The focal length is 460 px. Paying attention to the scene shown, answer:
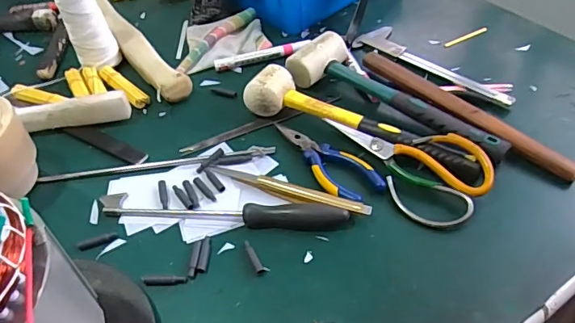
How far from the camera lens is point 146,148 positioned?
55.9 cm

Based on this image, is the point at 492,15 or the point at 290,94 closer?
the point at 290,94

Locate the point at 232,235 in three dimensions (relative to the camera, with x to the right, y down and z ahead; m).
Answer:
(-0.055, 0.074, 0.466)

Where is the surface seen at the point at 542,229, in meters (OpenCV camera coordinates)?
(0.246, 0.066, 0.448)

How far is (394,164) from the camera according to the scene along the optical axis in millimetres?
497

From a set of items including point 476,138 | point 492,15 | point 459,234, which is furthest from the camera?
point 492,15

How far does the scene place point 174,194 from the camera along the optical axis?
0.501 m

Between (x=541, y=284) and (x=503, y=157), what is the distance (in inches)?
5.38

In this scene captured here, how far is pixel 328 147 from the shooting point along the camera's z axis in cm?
52.6

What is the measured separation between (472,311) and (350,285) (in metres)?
0.105

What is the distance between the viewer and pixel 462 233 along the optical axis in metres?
0.447

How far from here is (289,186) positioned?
0.496 metres

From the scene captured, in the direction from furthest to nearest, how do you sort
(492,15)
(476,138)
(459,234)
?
(492,15), (476,138), (459,234)

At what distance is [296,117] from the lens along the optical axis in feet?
1.857

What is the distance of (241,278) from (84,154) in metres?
0.268

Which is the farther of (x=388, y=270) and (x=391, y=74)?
(x=391, y=74)

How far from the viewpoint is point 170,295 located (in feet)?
1.392

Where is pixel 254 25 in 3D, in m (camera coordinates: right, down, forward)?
(-0.050, -0.209, 0.714)

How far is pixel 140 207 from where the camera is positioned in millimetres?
497

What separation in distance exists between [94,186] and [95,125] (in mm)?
105

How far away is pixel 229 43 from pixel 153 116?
0.551 feet

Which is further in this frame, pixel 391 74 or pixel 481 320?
pixel 391 74

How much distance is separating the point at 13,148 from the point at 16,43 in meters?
0.372
